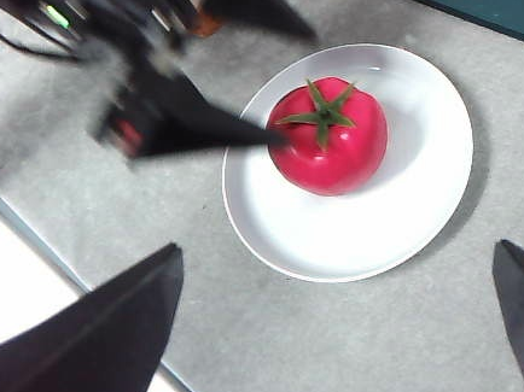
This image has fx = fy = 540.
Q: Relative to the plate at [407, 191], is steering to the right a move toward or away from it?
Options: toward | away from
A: toward
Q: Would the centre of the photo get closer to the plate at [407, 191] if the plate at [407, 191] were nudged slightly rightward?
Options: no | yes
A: no
